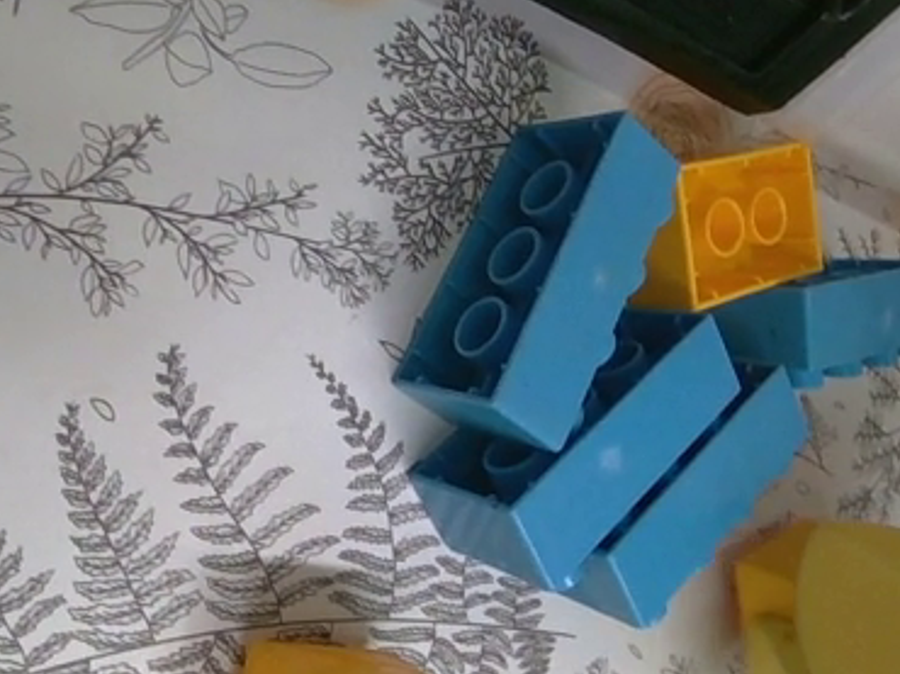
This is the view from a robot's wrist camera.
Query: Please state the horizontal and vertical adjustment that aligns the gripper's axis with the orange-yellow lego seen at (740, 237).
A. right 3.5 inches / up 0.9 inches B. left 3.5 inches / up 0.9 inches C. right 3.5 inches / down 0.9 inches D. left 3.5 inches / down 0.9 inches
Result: C. right 3.5 inches / down 0.9 inches
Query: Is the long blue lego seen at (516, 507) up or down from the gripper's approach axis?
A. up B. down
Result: B. down
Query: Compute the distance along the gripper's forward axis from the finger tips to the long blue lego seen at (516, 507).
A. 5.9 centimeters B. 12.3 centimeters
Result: A. 5.9 centimeters
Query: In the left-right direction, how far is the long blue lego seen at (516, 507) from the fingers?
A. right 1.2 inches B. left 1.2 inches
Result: A. right 1.2 inches
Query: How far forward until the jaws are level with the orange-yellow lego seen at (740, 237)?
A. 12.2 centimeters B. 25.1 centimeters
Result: A. 12.2 centimeters
